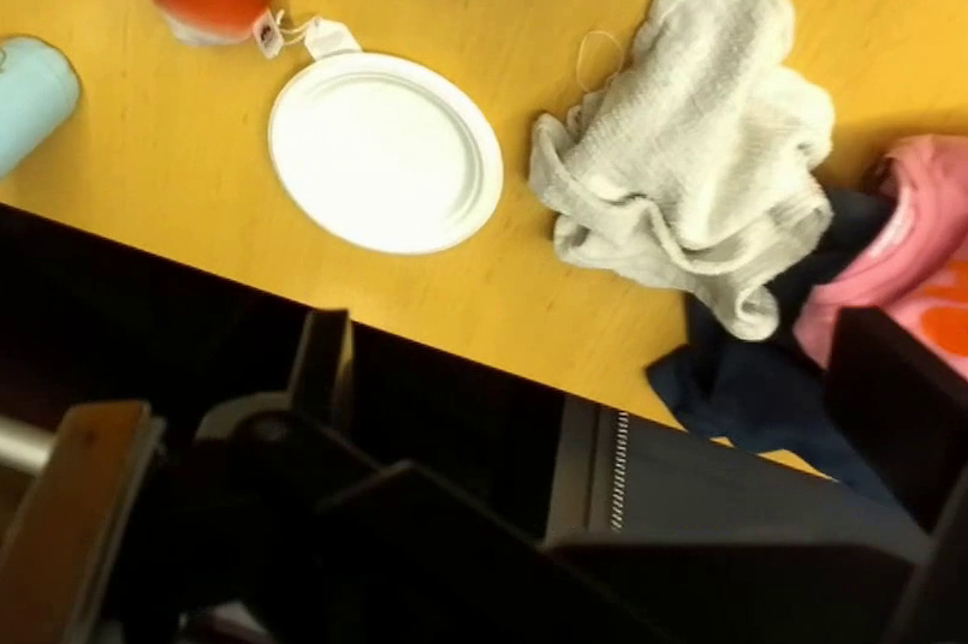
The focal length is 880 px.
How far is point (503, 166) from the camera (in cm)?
61.3
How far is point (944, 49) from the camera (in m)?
0.49
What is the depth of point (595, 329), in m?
0.70
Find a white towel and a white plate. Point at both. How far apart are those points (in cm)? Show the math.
White towel: pixel (670, 171), depth ≈ 50.9 cm
White plate: pixel (386, 153), depth ≈ 63.4 cm
Offset in the image plane ≈ 17.3 cm
Depth offset = 63.4 - 50.9 = 12.5 cm
Total distance = √(offset in the image plane² + depth offset²) = √(17.3² + 12.5²) = 21.3 cm
